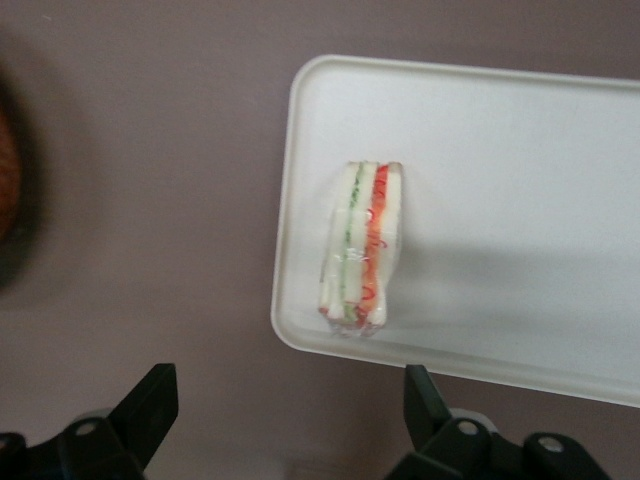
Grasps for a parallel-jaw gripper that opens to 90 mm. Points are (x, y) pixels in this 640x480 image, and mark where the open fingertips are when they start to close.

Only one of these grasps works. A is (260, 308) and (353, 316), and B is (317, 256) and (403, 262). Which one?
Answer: B

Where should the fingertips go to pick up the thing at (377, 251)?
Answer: [[315, 235], [408, 246]]

